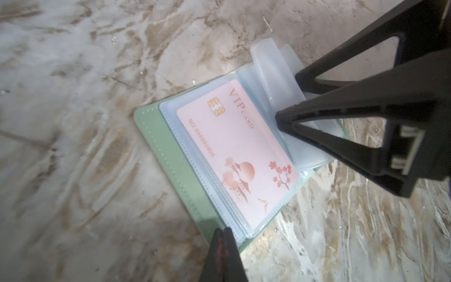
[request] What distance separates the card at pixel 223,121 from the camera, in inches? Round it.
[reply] The estimated depth of the card at pixel 223,121 from the camera is 4 in.
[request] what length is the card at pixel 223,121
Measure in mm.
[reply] The longest side of the card at pixel 223,121 is approximately 87 mm.
